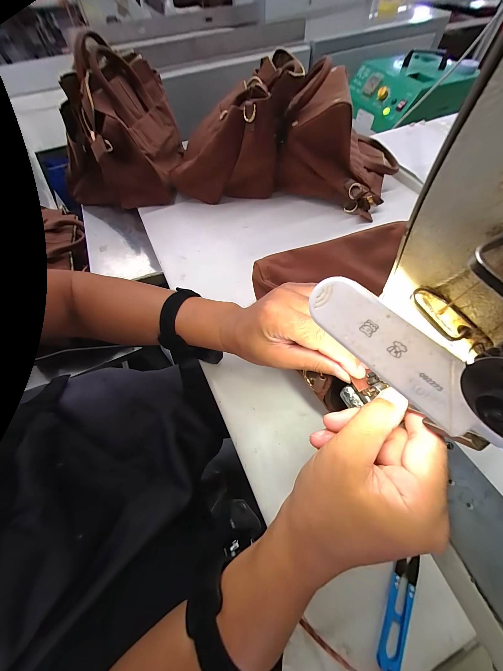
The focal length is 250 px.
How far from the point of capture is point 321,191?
0.519 m

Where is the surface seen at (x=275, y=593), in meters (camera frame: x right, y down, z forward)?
(0.015, 0.162, 0.157)

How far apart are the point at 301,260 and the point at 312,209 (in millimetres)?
285

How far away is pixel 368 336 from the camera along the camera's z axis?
0.101m

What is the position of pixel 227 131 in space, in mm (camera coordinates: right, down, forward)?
(-44, -379, 463)

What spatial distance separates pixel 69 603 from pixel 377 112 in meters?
1.431

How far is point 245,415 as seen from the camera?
13.28 inches

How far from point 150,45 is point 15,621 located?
5.049 feet

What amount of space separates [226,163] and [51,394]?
562 mm

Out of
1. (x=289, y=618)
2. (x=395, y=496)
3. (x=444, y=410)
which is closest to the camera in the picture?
(x=444, y=410)

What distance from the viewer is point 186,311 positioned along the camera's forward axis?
0.292 meters

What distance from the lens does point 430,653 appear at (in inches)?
8.89

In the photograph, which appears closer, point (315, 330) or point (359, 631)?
point (315, 330)

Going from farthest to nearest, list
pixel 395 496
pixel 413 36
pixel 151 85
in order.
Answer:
1. pixel 413 36
2. pixel 151 85
3. pixel 395 496

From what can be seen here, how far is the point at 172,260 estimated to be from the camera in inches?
18.88

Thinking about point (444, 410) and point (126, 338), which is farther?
point (126, 338)

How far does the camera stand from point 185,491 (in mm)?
443

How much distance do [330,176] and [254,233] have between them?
188mm

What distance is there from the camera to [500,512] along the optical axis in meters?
0.165

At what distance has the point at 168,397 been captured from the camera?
0.443 metres

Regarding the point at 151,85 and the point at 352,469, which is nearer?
the point at 352,469

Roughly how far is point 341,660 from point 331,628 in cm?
1.9

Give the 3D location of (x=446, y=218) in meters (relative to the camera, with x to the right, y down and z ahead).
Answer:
(0.058, -0.035, 0.074)
